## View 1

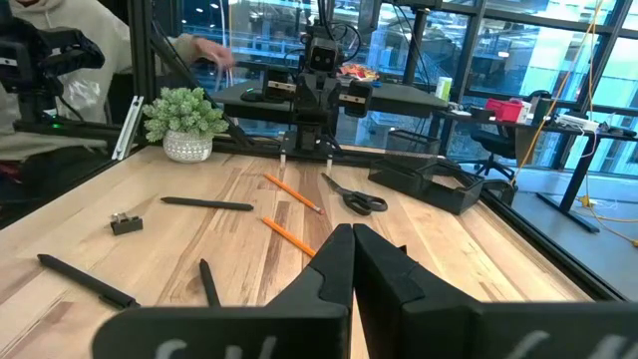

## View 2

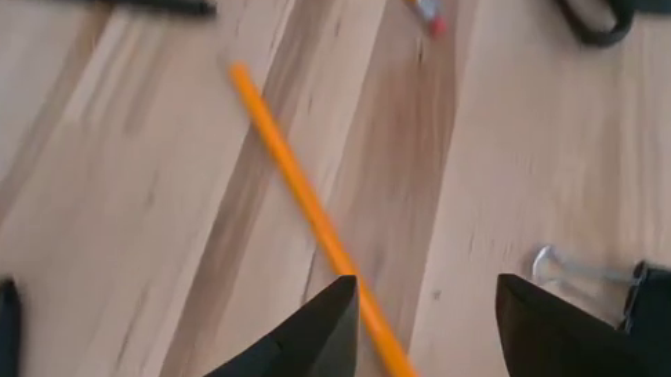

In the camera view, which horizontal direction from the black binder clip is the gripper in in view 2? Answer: left
